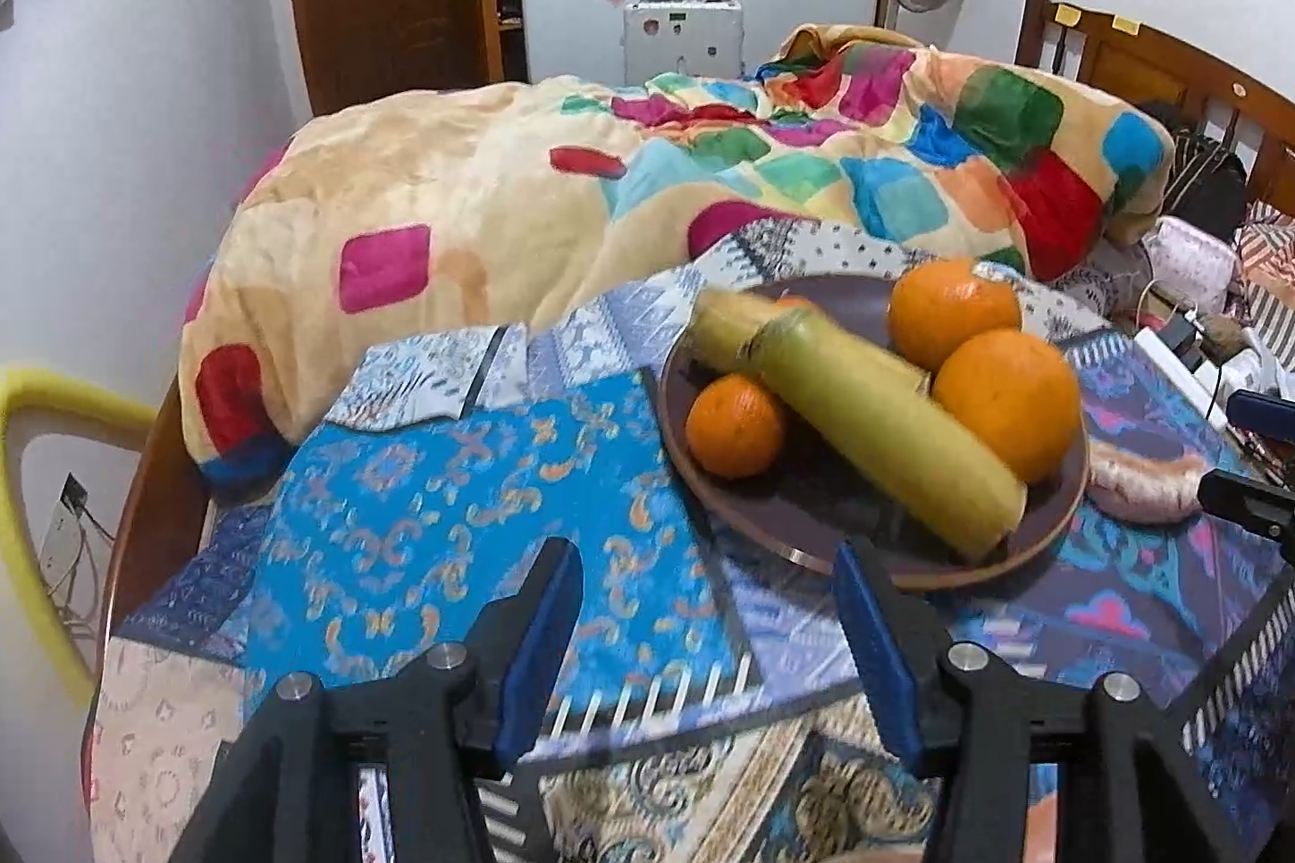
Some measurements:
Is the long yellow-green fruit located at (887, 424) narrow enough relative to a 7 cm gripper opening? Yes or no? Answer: Yes.
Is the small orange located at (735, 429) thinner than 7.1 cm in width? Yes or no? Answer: Yes.
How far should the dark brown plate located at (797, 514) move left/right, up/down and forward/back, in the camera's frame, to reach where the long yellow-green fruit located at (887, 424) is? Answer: Right: 2.4 cm; up: 3.3 cm; back: 2.8 cm.
